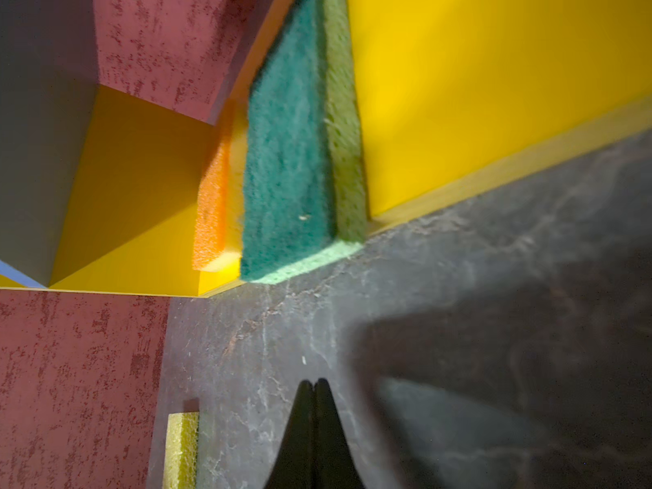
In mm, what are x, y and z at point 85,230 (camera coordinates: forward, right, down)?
(237, -222, -12)

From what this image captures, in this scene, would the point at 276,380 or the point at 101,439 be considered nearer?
the point at 276,380

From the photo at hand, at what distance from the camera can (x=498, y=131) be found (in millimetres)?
64

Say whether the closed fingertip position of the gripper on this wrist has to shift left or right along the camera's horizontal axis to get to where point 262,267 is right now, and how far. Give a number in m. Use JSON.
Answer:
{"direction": "left", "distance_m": 0.020}

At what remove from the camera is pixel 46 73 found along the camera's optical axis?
0.518 ft

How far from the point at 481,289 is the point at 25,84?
23.6cm

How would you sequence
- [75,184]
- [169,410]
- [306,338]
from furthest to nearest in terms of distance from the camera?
[169,410], [75,184], [306,338]

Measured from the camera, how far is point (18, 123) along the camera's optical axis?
5.39 inches

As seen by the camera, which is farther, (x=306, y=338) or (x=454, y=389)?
(x=306, y=338)

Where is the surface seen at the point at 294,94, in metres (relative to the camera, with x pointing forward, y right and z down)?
(0.108, -0.013, -0.056)

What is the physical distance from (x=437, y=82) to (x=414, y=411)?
0.293 feet

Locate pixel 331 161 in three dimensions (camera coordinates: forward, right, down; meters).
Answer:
(0.089, 0.001, -0.025)

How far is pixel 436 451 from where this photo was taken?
7.8 centimetres

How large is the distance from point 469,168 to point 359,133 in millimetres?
45

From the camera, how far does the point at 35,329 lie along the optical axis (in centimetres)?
45.1

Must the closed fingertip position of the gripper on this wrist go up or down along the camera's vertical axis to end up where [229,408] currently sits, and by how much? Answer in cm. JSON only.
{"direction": "down", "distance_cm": 6.6}

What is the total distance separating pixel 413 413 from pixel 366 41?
0.401ft

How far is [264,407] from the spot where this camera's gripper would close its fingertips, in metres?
0.080

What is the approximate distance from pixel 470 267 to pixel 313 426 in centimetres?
5.7

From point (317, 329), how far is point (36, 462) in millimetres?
628

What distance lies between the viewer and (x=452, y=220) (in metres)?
0.082

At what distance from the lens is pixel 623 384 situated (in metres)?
0.053

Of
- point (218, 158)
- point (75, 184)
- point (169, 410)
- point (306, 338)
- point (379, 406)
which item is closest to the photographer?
point (379, 406)

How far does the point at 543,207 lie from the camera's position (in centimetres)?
6.6

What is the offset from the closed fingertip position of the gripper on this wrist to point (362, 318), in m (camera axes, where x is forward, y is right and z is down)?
(0.011, 0.021, -0.022)

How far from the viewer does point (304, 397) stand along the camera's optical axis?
8.3 cm

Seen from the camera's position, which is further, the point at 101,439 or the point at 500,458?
the point at 101,439
